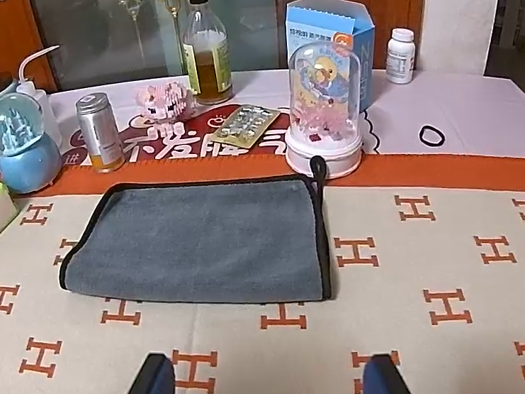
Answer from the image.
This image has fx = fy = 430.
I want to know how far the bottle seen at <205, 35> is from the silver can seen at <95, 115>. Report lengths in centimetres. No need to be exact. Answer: 23 cm
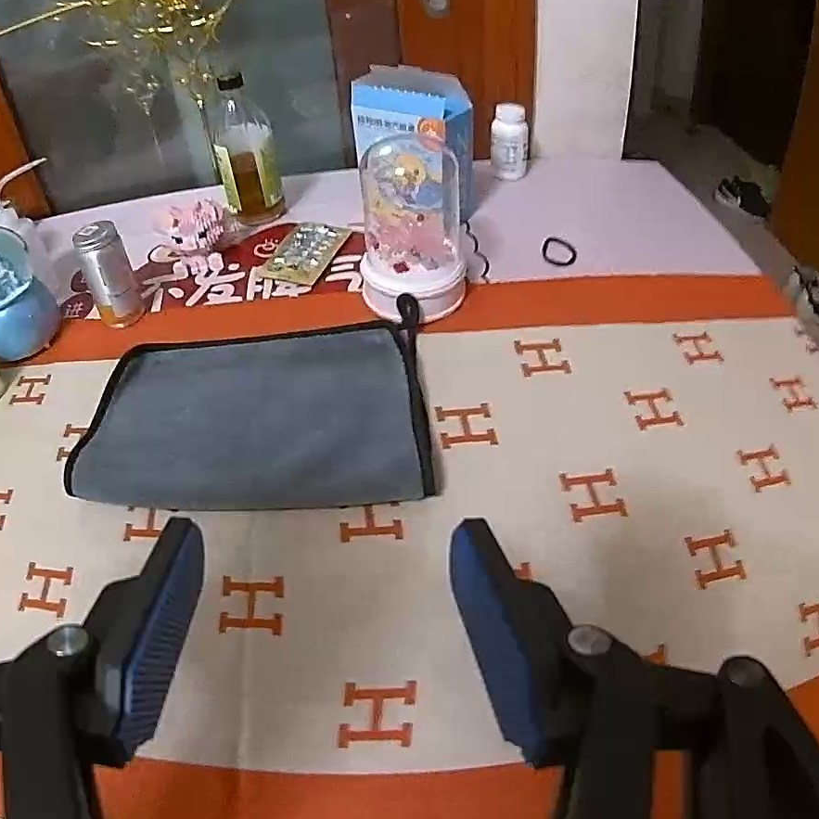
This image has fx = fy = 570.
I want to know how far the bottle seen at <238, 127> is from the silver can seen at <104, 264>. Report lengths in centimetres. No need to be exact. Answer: 24 cm
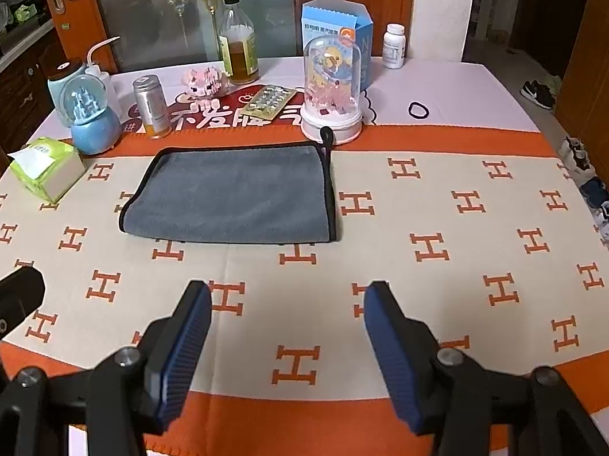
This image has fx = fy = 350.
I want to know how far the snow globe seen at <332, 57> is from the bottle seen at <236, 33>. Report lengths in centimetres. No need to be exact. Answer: 27 cm
